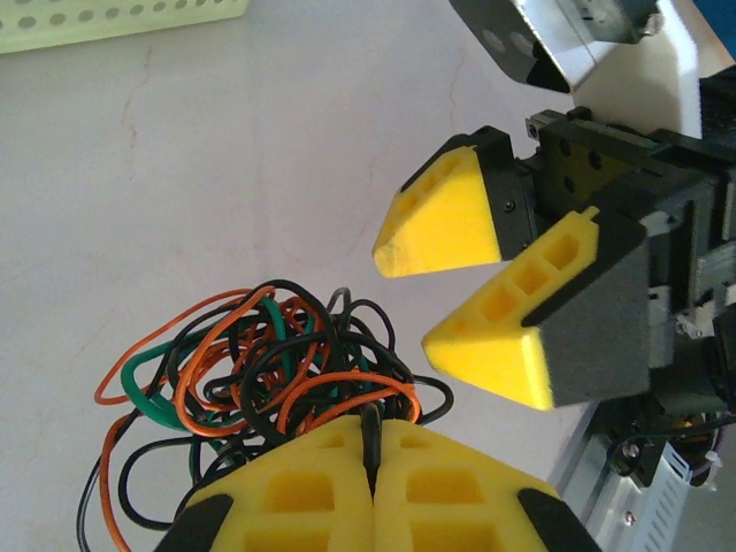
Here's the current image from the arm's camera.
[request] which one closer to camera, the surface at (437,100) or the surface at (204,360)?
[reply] the surface at (204,360)
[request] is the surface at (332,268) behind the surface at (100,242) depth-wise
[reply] yes
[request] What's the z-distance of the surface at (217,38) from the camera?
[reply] approximately 31.7cm
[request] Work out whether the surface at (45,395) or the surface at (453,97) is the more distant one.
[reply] the surface at (453,97)
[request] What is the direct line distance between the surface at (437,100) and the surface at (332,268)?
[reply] approximately 21.5cm
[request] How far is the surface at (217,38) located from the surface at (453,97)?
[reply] approximately 22.0cm
